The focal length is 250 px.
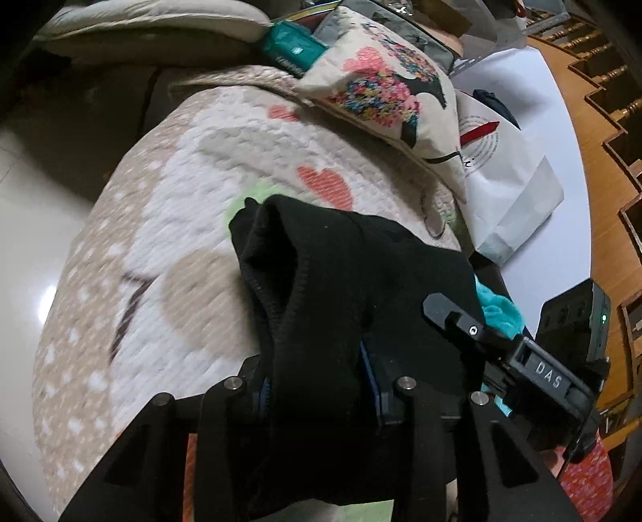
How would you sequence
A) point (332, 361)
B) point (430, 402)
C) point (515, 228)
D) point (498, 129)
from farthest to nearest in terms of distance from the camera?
point (515, 228)
point (498, 129)
point (332, 361)
point (430, 402)

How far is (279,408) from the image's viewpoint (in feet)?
0.237

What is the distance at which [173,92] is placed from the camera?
264mm

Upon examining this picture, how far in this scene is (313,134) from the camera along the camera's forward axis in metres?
0.316

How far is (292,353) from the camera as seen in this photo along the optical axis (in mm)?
83

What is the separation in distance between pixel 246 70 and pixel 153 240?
1.053ft

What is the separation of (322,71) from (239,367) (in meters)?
0.370

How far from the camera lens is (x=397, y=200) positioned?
1.412ft

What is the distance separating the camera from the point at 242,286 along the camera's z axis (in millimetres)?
179

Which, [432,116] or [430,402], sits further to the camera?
[432,116]

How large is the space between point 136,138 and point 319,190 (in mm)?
472

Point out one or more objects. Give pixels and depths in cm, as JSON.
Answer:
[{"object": "teal cloth", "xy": [498, 309], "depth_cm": 43.2}, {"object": "heart-patterned quilt", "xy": [193, 193], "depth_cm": 18.3}, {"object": "floral cushion", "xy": [385, 88], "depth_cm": 28.7}, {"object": "white paper bag", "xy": [510, 177], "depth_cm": 45.3}, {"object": "folded black pants", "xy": [345, 281], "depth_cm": 10.5}]

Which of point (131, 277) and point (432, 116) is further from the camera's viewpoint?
point (432, 116)

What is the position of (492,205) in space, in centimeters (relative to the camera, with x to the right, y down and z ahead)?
(43.7, -16.7, 50.5)

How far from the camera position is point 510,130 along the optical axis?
15.91 inches

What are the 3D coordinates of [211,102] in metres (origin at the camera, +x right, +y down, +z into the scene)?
(-0.140, -0.214, 0.240)

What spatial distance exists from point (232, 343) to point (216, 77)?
0.359 m

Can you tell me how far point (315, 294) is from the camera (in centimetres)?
9.5
